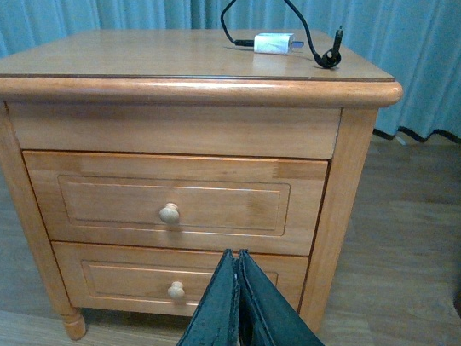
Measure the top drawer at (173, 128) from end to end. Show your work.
Actual size ≈ 37.5 cm
Edge pixels: (13, 123), (336, 134)
Size in the image = √((336 − 13)² + (134 − 123)²) = 323 px
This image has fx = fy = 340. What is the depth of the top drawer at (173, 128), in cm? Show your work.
Distance from the camera = focal length × actual size ÷ size in the image = 340 × 37.5 ÷ 323 = 39.5 cm
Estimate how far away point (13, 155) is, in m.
0.43
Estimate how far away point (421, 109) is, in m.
1.28
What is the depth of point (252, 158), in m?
0.40
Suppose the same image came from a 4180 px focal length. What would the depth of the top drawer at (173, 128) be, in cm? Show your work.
Distance from the camera = focal length × actual size ÷ size in the image = 4180 × 37.5 ÷ 323 = 485.3 cm
